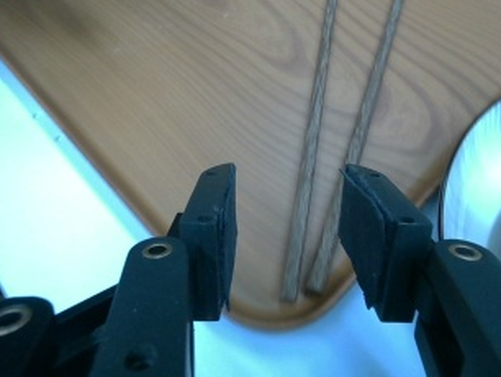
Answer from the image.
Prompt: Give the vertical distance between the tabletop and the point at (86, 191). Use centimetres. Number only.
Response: 0.0

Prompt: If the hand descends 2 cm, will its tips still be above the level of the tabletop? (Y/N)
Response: Y

